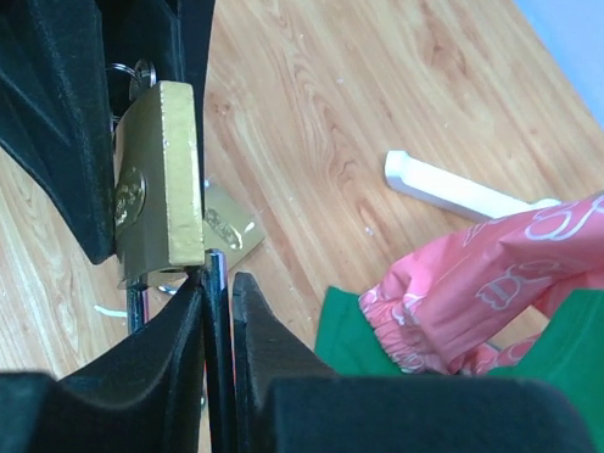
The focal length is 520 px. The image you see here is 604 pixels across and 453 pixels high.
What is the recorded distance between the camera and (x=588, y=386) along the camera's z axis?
0.24 meters

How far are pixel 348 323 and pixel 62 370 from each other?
23.7cm

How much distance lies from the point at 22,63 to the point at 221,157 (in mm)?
345

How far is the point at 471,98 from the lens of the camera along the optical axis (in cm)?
60.6

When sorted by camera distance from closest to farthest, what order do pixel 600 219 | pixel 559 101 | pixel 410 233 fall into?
pixel 600 219
pixel 410 233
pixel 559 101

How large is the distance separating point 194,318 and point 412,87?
0.52 meters

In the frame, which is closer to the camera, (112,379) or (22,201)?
(112,379)

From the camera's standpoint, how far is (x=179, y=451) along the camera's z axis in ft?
0.28

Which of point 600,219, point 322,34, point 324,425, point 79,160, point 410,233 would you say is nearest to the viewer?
point 324,425

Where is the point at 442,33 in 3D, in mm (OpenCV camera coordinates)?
(161, -225, 624)

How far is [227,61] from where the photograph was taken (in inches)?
20.26

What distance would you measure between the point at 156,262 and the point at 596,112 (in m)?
0.68

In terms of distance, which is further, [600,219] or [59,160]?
[600,219]

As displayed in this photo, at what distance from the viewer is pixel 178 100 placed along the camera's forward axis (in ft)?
0.42

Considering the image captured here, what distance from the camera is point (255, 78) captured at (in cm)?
51.9

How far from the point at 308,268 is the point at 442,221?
0.15m

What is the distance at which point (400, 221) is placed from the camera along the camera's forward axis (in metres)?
0.52

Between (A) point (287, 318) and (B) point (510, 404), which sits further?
(A) point (287, 318)

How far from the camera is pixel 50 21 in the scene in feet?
0.37

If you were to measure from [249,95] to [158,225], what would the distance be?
40.8cm

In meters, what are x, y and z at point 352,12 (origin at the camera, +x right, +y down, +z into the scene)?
(0.055, -0.239, 0.590)

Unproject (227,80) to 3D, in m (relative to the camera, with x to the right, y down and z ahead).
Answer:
(-0.074, -0.143, 0.507)

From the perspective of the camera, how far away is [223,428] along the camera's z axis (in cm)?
11.1
